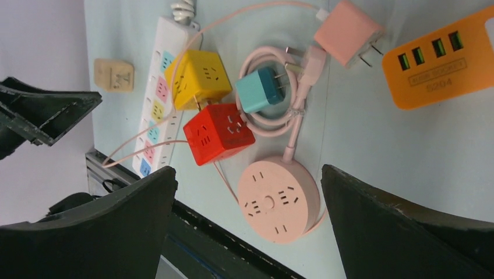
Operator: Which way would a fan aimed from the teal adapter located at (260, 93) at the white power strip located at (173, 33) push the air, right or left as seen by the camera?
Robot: left
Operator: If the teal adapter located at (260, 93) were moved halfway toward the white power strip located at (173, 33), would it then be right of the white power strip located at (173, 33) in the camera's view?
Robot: yes
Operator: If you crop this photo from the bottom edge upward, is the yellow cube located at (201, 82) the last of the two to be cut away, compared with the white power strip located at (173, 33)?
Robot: no
